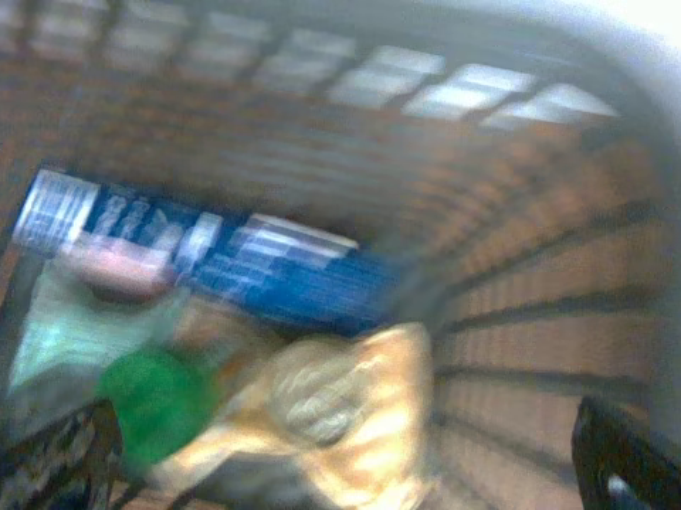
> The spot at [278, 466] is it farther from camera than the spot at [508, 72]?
Yes.
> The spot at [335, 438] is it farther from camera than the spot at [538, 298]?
Yes.
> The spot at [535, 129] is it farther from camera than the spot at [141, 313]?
No.
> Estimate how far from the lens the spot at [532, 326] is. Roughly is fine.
The distance between the lens and the spot at [532, 326] is 223mm.
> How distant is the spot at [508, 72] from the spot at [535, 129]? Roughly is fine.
In the real scene, the spot at [535, 129] and the spot at [508, 72] are separated by 34mm, point to point.
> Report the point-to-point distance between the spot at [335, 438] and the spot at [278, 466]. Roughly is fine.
The spot at [278, 466] lies at a distance from the spot at [335, 438] of about 64mm.
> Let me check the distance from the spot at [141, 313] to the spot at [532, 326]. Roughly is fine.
The Euclidean distance from the spot at [141, 313] to the spot at [532, 326] measures 300mm.
